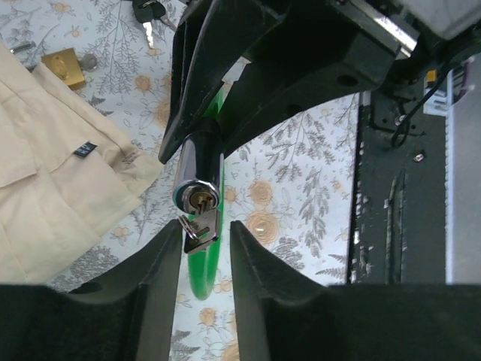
(1) Which way must you shift to be aligned with the brass padlock located at [62, 60]: left or right?
Solution: left
(2) Does the end effector need a leftward or rightward shift to align with the beige cloth located at [6, 206]?
Solution: left
(3) How far ahead of the fingertips is the brass padlock located at [62, 60], measured along the gripper's pointing direction? A rough figure will do. Write numbers in words.
Solution: twenty-seven centimetres
